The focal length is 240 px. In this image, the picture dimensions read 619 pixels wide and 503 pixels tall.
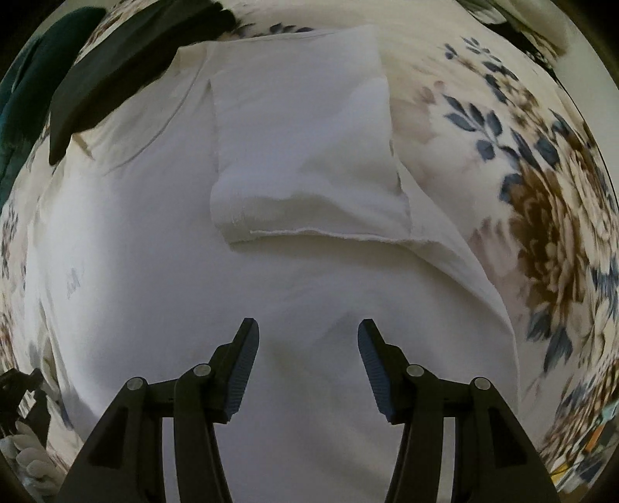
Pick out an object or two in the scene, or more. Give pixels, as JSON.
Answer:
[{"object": "folded black garment", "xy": [116, 74]}, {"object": "white T-shirt", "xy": [163, 248]}, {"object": "floral bedspread", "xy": [542, 201]}]

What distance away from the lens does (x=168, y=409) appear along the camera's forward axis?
0.176 feet
